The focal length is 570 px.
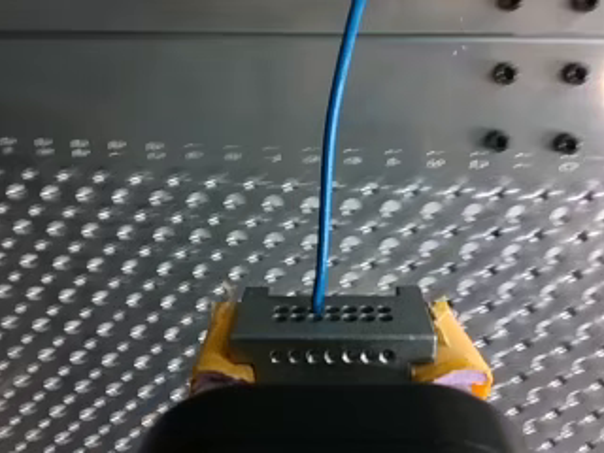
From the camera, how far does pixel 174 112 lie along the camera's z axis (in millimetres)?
284

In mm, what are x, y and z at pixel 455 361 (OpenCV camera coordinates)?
(31, 27, 113)

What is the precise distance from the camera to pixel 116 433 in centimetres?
35.4

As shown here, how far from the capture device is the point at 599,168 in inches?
10.12

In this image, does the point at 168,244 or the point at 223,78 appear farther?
the point at 168,244

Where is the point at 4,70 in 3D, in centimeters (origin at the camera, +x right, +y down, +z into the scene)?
(-14.8, -7.7, 29.2)

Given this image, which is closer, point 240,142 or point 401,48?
point 401,48

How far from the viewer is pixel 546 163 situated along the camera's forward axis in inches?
10.25

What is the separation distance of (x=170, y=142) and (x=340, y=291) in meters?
0.12

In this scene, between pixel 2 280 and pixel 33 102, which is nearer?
pixel 33 102

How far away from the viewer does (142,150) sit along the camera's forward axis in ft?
0.96

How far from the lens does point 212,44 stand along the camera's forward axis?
0.27m

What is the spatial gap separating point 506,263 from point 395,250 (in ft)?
0.18

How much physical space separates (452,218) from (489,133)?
0.04 metres

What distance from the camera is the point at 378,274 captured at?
0.958 ft

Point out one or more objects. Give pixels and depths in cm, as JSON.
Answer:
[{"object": "connector", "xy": [333, 331], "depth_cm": 11.5}]

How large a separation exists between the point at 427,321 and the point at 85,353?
277 millimetres

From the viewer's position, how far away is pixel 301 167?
0.28 meters
